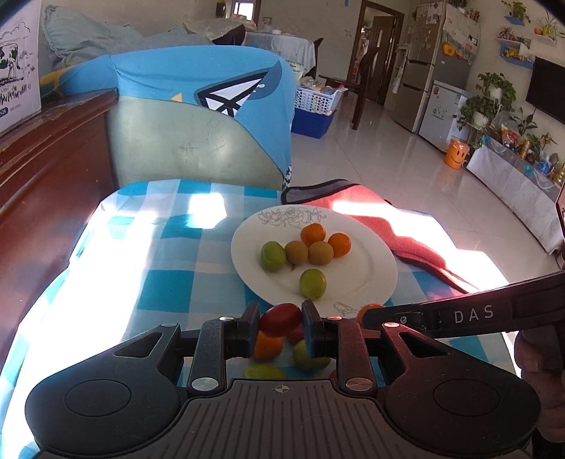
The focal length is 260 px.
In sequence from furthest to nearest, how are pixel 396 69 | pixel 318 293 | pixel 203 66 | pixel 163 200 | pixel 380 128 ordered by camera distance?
1. pixel 396 69
2. pixel 380 128
3. pixel 163 200
4. pixel 203 66
5. pixel 318 293

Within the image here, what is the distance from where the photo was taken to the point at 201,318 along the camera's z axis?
23.8cm

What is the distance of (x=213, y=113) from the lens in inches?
14.22

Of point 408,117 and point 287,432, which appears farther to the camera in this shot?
point 408,117

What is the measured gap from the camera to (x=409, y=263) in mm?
346

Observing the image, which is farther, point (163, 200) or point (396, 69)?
point (396, 69)

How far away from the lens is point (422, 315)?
128mm

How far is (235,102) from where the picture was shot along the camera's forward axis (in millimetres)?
352

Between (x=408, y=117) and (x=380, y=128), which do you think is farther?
(x=408, y=117)

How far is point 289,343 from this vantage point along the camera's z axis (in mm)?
229

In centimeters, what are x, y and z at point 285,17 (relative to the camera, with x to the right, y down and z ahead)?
(3.7, -384.5, 323.5)

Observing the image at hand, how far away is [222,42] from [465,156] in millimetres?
2330

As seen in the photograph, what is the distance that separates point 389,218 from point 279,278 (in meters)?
0.212

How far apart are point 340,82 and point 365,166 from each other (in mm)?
822

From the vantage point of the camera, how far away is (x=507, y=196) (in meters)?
1.592

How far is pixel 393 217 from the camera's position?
1.270ft

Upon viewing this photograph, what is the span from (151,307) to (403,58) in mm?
4104

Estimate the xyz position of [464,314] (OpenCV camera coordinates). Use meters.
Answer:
(0.088, 0.034, 0.102)

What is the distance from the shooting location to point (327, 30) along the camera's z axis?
134.53 inches

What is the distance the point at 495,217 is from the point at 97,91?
2135mm

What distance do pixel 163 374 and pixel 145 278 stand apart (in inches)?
9.03

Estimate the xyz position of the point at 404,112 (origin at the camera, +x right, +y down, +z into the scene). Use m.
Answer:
(1.529, -1.675, 2.794)

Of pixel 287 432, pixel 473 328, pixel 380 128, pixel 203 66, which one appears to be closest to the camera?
pixel 287 432
